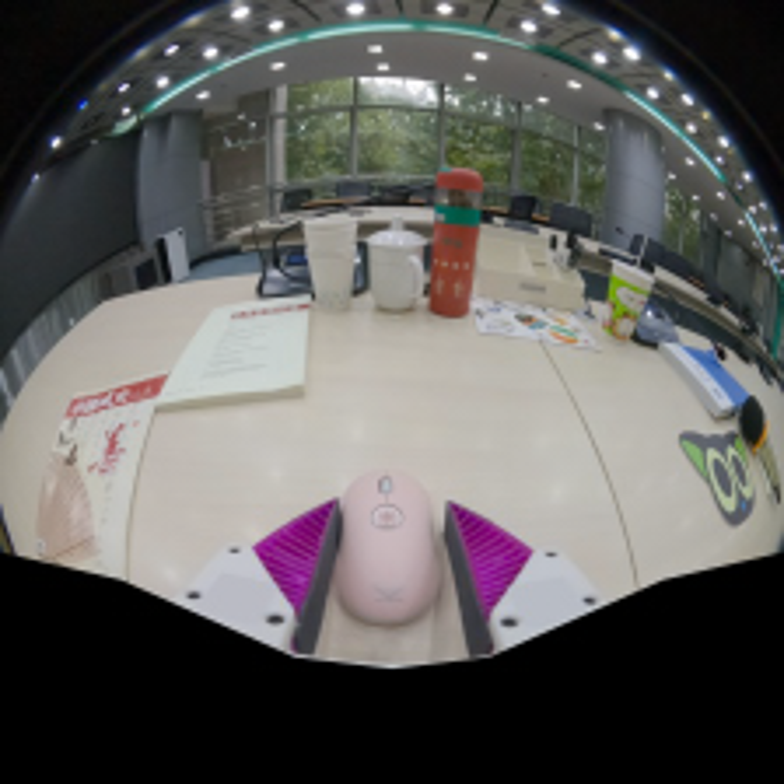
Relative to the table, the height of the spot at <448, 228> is 132 millimeters.
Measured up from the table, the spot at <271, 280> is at 23 millimeters.
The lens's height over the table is 192 millimeters.
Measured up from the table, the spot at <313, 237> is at 117 millimeters.
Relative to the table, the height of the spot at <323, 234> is 121 millimeters.
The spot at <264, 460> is 0 millimeters above the table.
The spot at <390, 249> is 99 millimeters above the table.
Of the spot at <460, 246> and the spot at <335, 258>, the spot at <460, 246> is higher.
